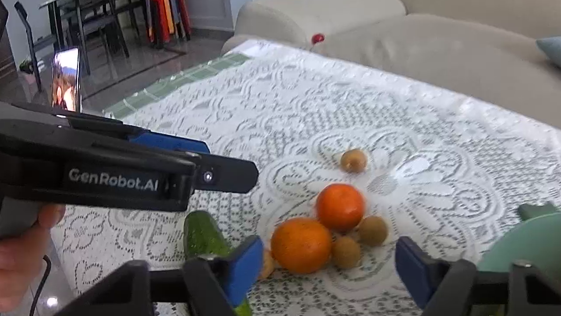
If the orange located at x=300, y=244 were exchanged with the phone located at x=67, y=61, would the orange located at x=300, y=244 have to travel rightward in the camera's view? no
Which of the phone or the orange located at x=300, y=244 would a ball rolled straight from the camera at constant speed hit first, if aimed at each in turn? the orange
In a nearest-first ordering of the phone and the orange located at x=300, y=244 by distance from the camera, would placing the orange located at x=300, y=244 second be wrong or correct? wrong
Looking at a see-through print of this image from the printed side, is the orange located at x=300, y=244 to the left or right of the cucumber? right
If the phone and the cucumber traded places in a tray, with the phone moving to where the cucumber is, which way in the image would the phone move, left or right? right
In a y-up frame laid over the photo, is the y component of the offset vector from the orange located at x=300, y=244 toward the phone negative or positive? positive
